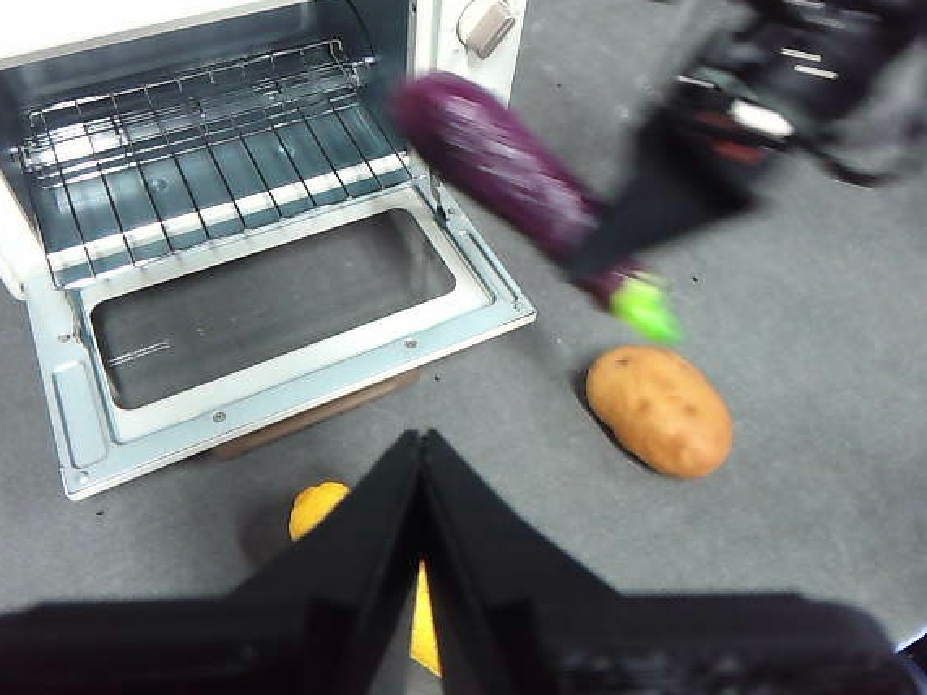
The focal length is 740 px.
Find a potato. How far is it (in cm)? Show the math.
Position in the image: (658, 403)
Endpoints: (606, 353), (718, 466)
Span in pixels = sqrt((718 - 606)^2 + (466 - 353)^2) = 159 px
Physical span ≈ 9.1 cm
Distance from the camera = focal length * physical span / span in pixels = 740 * 9.1 / 159 = 42.4 cm
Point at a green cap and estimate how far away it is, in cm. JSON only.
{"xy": [640, 304], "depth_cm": 29.4}
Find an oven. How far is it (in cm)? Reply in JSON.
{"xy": [156, 135], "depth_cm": 56.9}
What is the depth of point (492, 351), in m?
0.511
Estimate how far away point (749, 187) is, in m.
0.269
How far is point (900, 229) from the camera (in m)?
0.598
